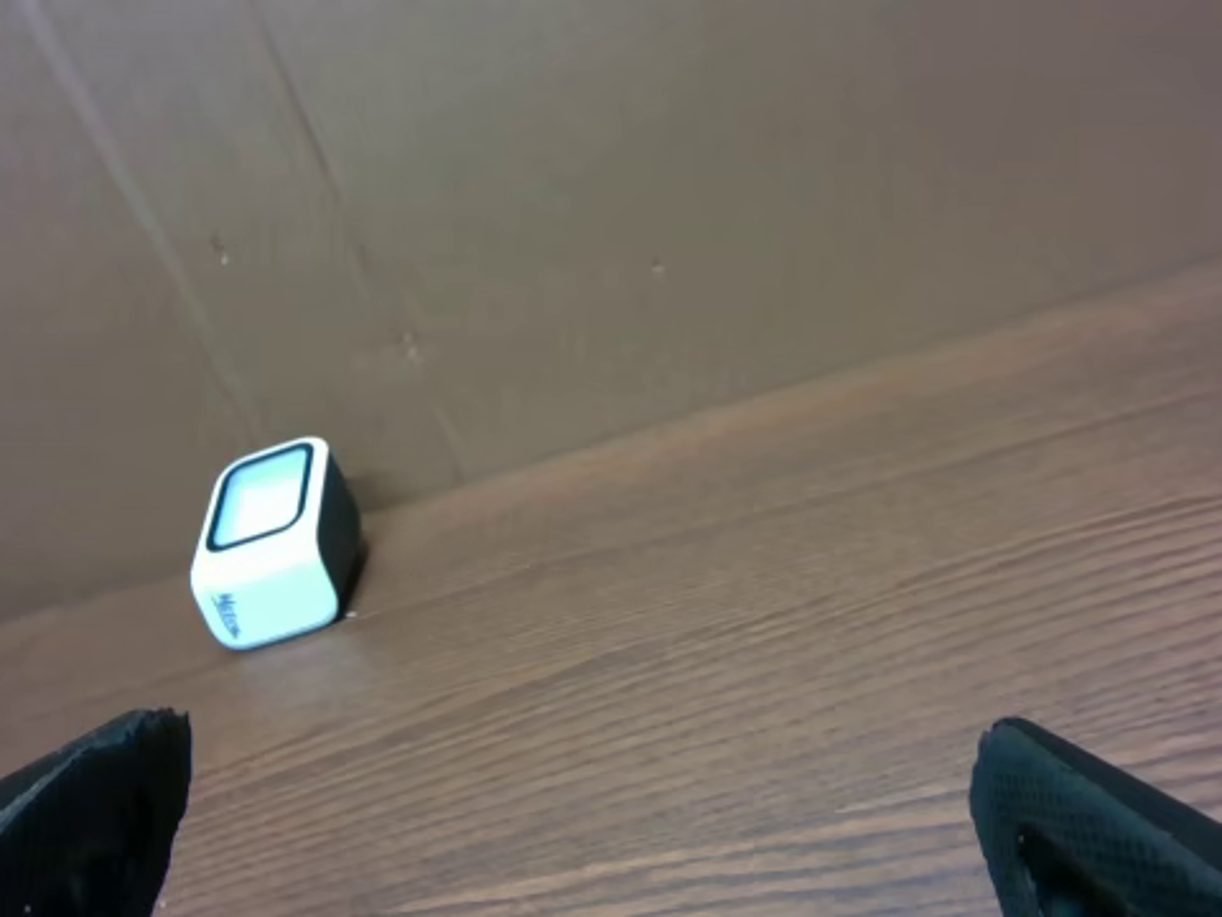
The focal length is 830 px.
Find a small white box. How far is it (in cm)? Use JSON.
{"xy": [281, 538], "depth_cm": 51.6}
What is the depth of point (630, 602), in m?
0.441
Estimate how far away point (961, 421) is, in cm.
49.1
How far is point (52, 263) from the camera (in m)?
0.594
